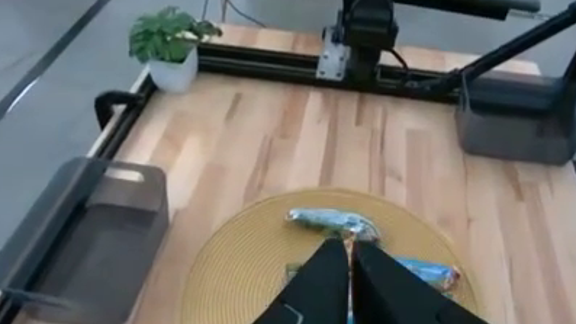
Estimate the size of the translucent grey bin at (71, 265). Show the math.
Real span: about 20.7 cm
Opposite edges: (46, 320), (117, 163)
Apparent span = sqrt((117 - 46)^2 + (320 - 163)^2) = 172 px
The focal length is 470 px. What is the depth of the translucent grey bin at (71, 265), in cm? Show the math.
Depth = focal length * real span / apparent span = 470 * 20.7 / 172 = 56.6 cm
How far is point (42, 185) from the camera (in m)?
1.72
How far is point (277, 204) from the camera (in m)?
0.67
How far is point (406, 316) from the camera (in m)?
0.07
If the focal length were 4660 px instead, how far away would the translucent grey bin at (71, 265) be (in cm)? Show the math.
Depth = focal length * real span / apparent span = 4660 * 20.7 / 172 = 560.8 cm
